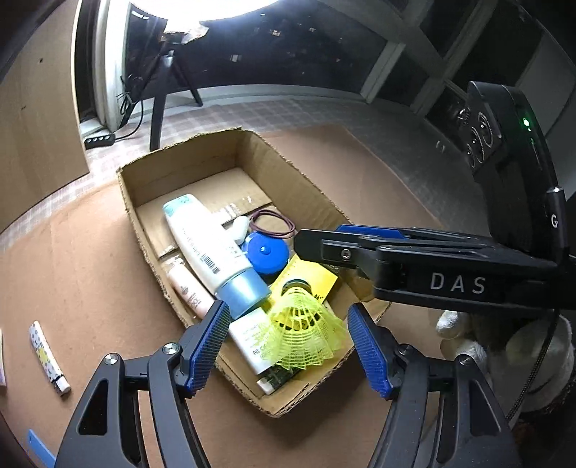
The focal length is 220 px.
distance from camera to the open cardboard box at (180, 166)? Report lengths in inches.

Approximately 9.3 inches.

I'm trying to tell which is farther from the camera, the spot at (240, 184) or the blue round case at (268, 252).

Probably the spot at (240, 184).

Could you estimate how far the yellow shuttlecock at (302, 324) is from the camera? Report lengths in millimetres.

Somewhere near 172 millimetres.

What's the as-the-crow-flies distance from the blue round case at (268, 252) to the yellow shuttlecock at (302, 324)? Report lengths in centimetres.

The distance is about 8.6 centimetres.

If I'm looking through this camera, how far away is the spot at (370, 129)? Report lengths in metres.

Somewhere near 0.570 metres.

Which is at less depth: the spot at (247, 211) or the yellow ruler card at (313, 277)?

The yellow ruler card at (313, 277) is nearer.

